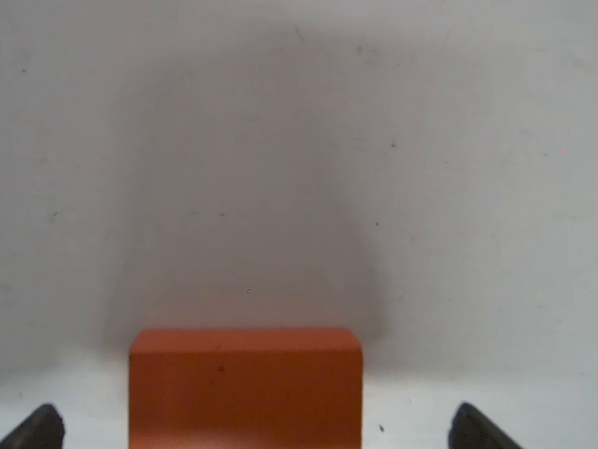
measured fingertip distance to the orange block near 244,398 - 0.6cm.
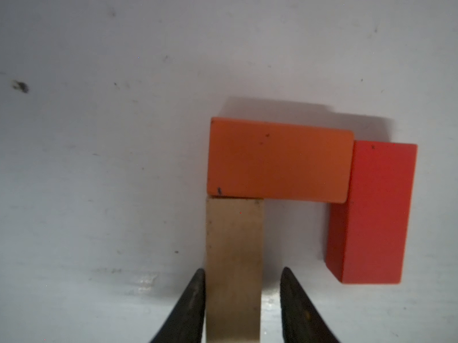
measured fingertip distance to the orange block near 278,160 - 5.8cm.
